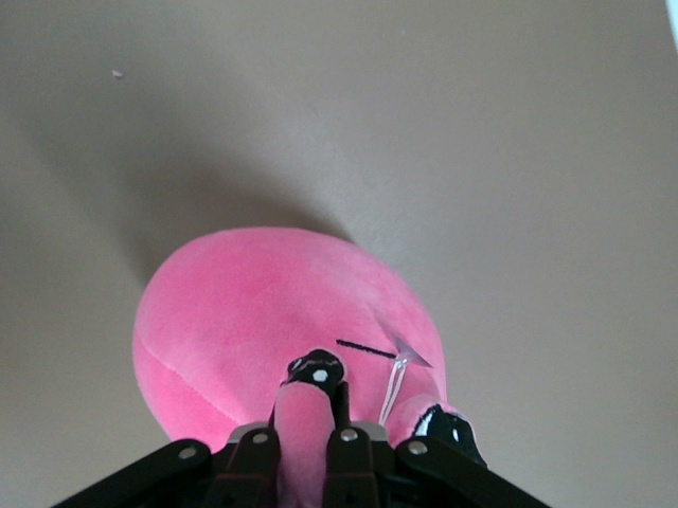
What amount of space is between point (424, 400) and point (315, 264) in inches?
3.49

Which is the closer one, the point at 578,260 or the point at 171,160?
the point at 171,160

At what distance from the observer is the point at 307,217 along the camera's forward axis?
351mm

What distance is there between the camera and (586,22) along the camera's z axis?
350 mm

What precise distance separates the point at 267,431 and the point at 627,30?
43.8 cm

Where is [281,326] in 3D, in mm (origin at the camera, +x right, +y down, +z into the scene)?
(-26, 31, 179)

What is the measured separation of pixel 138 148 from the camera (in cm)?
32.5

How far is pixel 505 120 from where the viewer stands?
14.05 inches

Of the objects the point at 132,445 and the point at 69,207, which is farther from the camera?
the point at 132,445

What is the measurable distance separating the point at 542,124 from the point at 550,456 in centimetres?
33.8

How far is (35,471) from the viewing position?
1.192 feet

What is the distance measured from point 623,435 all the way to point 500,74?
39.4 centimetres

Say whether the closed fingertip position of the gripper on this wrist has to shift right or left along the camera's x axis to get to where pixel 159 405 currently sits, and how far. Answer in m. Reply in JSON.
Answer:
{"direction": "left", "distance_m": 0.075}

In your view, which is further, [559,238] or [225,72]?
[559,238]

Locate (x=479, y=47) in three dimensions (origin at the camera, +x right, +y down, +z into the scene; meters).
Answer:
(0.116, -0.176, 0.343)

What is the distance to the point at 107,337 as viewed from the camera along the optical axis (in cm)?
34.9

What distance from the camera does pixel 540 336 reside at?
399 mm

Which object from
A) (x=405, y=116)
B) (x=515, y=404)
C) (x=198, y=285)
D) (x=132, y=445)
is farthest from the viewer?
(x=515, y=404)

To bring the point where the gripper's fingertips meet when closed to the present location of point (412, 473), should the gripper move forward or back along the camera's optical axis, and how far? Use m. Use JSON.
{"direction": "back", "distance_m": 0.061}

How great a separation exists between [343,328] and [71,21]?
1.039 feet

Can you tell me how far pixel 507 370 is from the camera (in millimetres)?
402

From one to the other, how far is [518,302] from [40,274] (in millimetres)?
421

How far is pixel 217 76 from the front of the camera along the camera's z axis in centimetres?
32.3

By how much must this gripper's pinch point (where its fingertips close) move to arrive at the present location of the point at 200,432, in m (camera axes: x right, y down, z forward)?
(-0.050, 0.017, 0.012)

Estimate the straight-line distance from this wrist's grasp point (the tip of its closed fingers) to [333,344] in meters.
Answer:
0.025

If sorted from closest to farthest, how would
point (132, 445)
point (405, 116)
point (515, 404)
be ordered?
point (405, 116), point (132, 445), point (515, 404)

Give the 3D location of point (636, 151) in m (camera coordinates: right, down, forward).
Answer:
(0.274, -0.097, 0.377)
